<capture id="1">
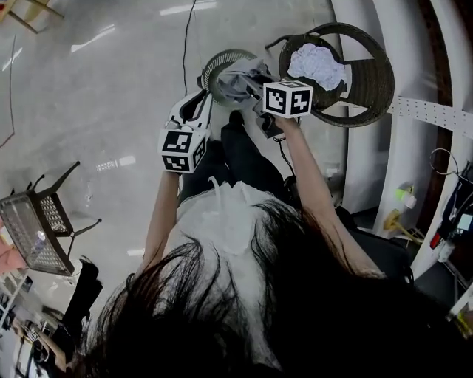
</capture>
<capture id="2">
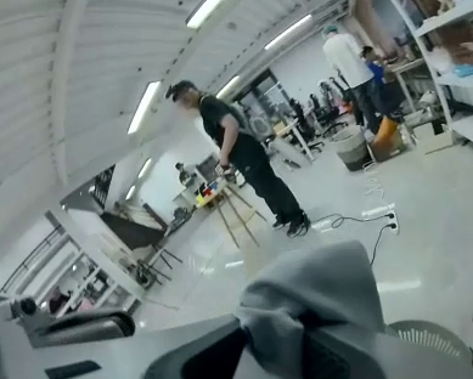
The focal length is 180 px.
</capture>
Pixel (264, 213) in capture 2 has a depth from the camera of 2.6m.
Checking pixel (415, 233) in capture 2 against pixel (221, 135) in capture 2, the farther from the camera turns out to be pixel (221, 135) in capture 2.
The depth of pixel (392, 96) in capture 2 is 2.1m.
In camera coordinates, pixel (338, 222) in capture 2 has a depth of 1.3m.
